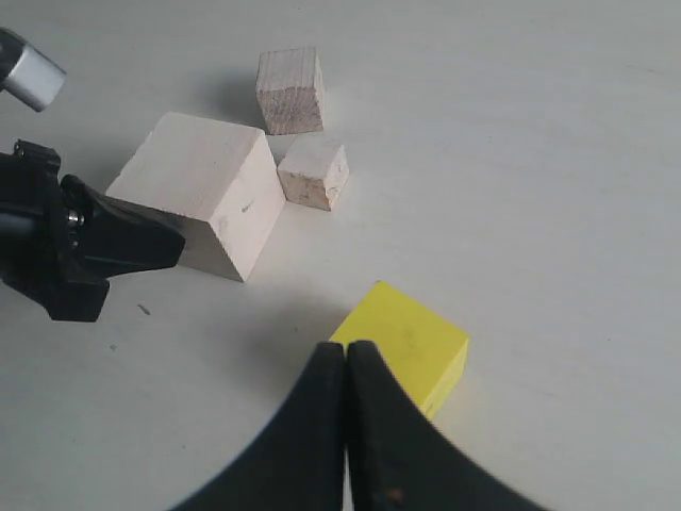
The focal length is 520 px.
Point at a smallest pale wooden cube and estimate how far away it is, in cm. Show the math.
Pixel: (313, 170)
Edge pixels: (298, 202), (330, 138)
Size in pixels = √((330 − 298)² + (202 − 138)²) = 72 px
Actual size ≈ 5.5 cm
Depth = focal length × actual size / size in pixels = 520 × 5.5 / 72 = 39.7 cm
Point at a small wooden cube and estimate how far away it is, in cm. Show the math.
Pixel: (204, 172)
Edge pixels: (146, 140), (269, 233)
Size in pixels = √((269 − 146)² + (233 − 140)²) = 154 px
Actual size ≈ 10.8 cm
Depth = focal length × actual size / size in pixels = 520 × 10.8 / 154 = 36.5 cm
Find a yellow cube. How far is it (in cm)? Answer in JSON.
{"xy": [424, 350], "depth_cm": 27.5}
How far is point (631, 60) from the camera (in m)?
0.450
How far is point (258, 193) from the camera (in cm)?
37.2
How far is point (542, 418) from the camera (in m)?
0.308
